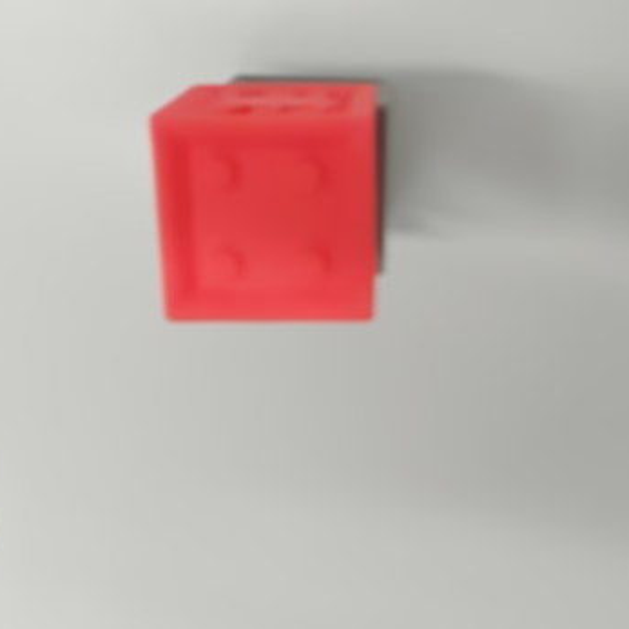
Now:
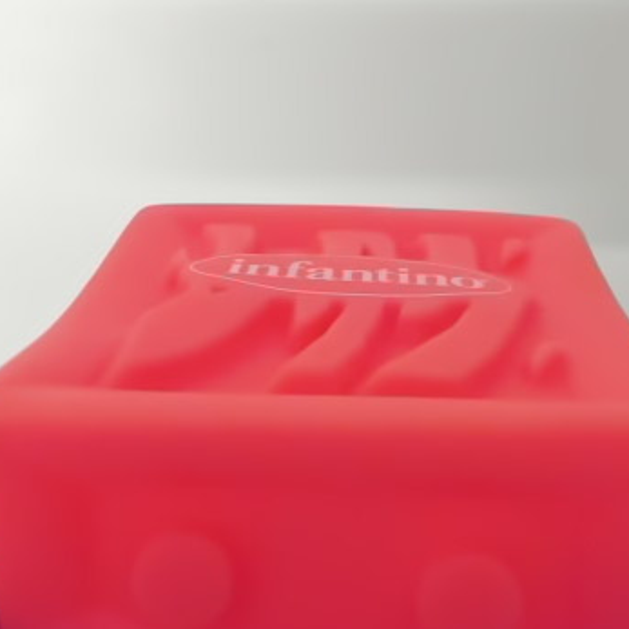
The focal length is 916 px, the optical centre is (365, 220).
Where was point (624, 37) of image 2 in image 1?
out of view
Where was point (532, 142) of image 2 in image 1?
out of view
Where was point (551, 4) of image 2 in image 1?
out of view
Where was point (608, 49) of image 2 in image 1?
out of view
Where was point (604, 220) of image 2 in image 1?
out of view
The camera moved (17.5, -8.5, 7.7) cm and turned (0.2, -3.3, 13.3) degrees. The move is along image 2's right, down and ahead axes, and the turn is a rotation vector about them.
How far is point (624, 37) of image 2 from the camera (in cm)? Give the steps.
Same point in image 1: out of view, so can't triangulate
Depth by eye ≈ 22.3 cm
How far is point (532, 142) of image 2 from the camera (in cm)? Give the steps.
Same point in image 1: out of view, so can't triangulate
Depth by eye ≈ 23.0 cm
